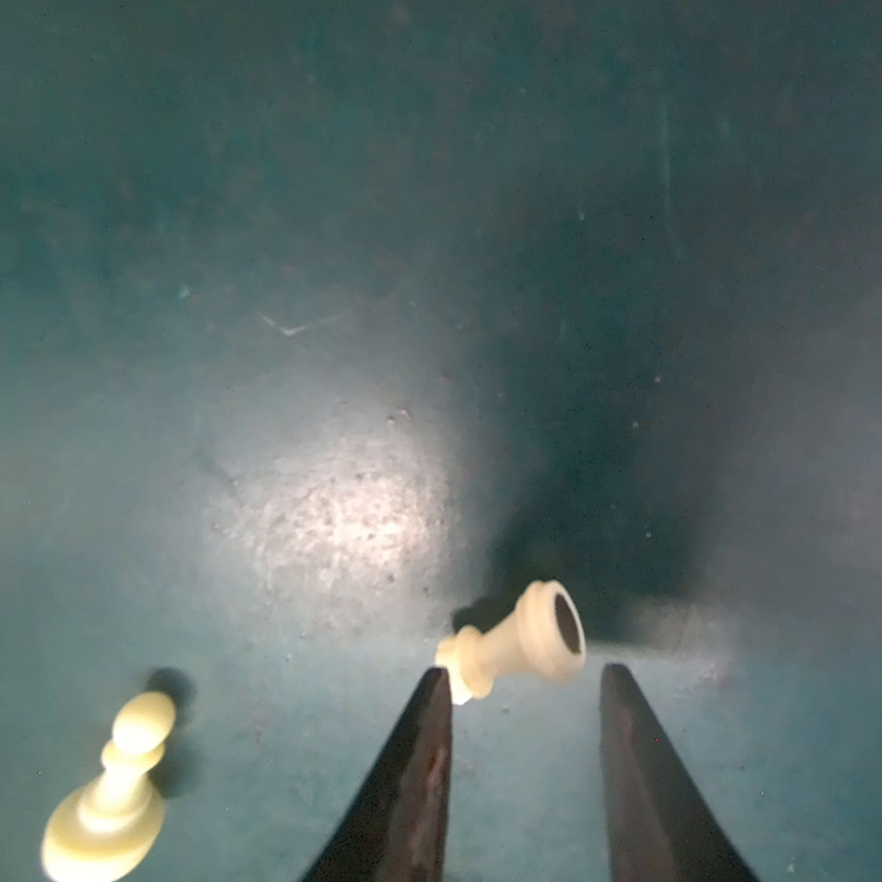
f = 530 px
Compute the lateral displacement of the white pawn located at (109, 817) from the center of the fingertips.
The left-right offset of the white pawn located at (109, 817) with respect to the end effector is 8.8 cm left.
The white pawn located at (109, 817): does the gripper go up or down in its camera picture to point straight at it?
In the wrist camera frame, the gripper points at the white pawn located at (109, 817) by going down.
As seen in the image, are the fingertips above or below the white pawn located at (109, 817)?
In the image, the fingertips are above the white pawn located at (109, 817).
